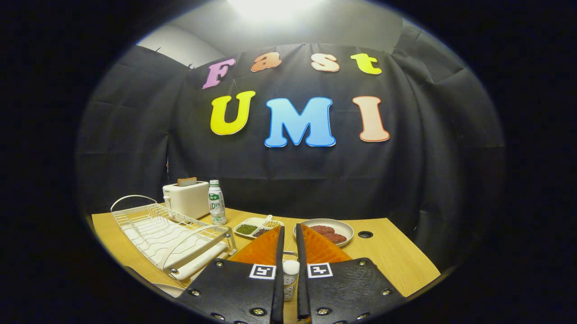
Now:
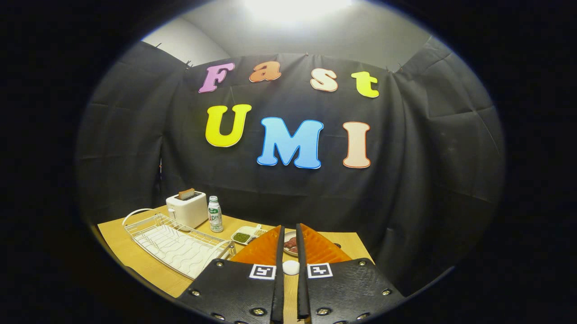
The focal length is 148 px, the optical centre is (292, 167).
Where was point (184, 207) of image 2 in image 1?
[180, 193]
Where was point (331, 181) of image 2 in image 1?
[349, 159]
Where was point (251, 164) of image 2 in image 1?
[259, 148]
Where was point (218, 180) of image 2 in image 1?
[225, 170]
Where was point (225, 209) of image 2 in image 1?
[231, 200]
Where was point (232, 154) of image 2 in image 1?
[238, 141]
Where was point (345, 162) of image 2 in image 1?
[362, 136]
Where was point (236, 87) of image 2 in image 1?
[239, 78]
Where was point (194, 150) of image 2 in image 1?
[199, 142]
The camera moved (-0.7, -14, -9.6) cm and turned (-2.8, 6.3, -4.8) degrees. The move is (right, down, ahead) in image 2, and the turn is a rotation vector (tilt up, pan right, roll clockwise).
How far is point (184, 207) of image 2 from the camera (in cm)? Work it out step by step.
In image 1: (180, 193)
Lens distortion: too large to triangulate
Depth ≈ 46.4 cm
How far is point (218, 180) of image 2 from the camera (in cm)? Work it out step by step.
In image 1: (225, 170)
Lens distortion: too large to triangulate
Depth ≈ 80.3 cm
